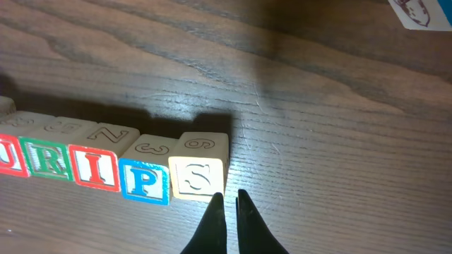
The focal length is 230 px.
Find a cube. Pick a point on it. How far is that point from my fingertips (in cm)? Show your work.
Where the fingertips would meet: at (223, 209), depth: about 9.5 cm
Cube: at (198, 158), depth: about 12.3 cm
Forward = object depth - fingertip depth = 12.3 - 9.5 = 2.8 cm
Right of the fingertips: about -1.3 cm
Down from the fingertips: about -1.7 cm
Total distance = sqrt(forward^2 + right^2 + down^2) = sqrt(2.8^2 + (-1.3)^2 + (-1.7)^2) = 3.5 cm
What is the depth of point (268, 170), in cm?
15.6
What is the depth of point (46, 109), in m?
0.156
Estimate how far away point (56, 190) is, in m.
0.190
